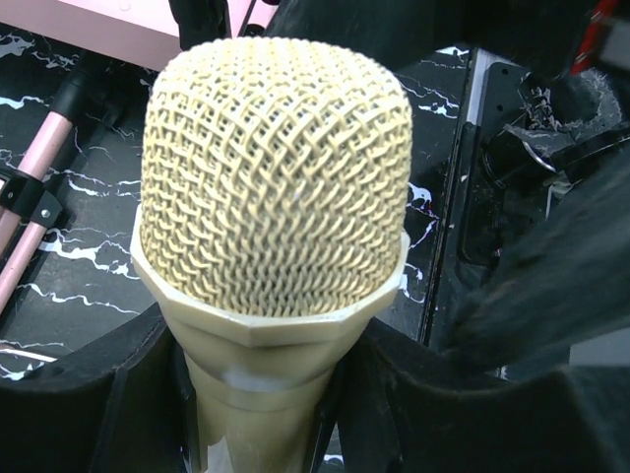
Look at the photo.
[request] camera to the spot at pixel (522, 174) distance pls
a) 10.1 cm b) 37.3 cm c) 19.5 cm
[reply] b
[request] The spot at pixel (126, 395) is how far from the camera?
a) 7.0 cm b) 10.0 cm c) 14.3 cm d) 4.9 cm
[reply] a
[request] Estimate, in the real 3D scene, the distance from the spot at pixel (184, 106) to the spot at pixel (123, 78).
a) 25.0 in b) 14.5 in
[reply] b
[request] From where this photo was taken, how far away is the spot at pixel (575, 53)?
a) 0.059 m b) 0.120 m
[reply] b
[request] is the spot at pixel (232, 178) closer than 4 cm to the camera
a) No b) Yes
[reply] a
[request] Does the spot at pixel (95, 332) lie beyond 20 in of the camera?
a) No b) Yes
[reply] a
